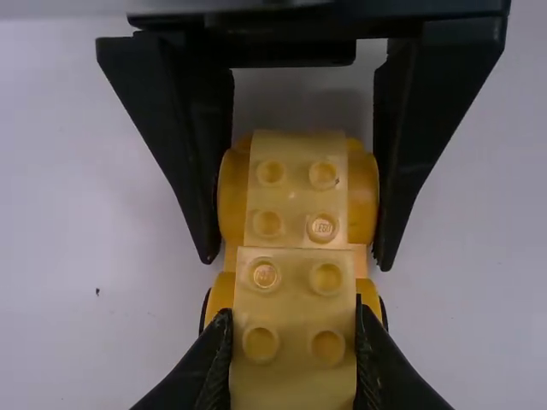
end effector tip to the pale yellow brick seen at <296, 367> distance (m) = 0.031
